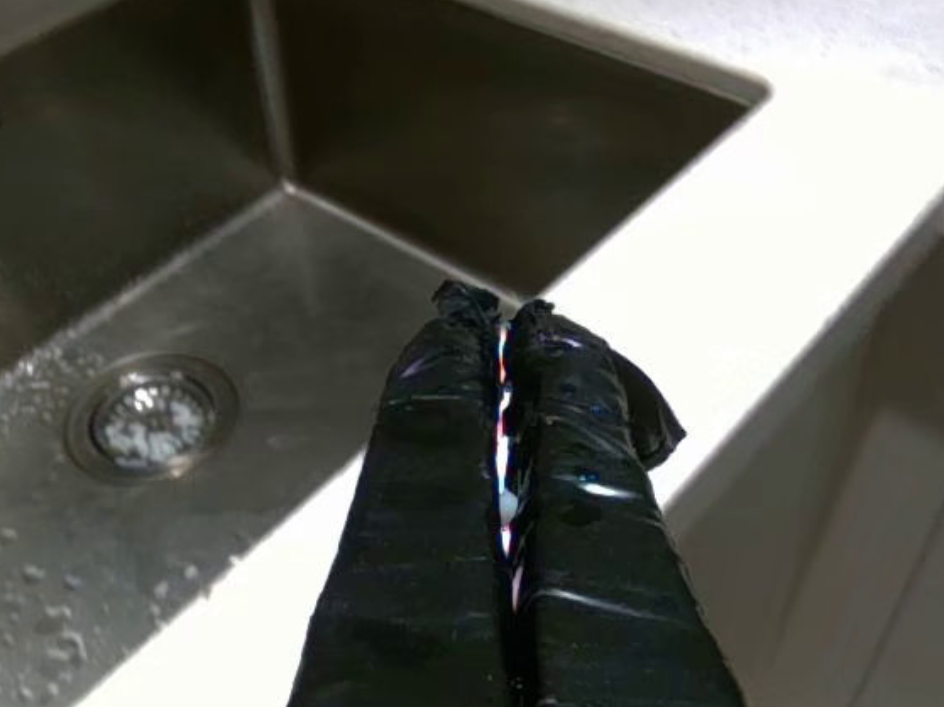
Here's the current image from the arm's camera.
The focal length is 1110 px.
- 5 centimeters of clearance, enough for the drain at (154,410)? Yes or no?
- no
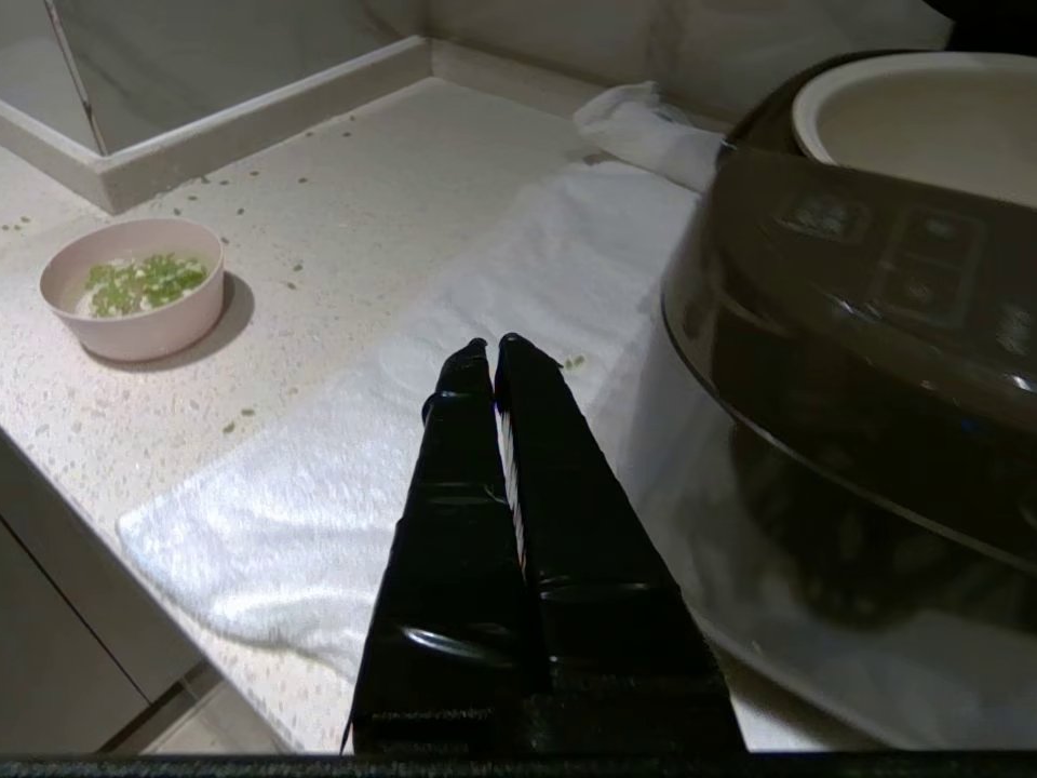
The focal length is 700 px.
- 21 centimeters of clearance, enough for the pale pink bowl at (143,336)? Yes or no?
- yes
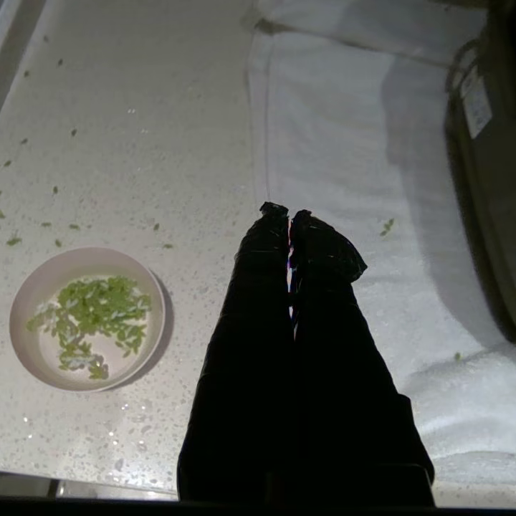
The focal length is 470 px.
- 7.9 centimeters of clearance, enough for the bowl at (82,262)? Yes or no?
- no
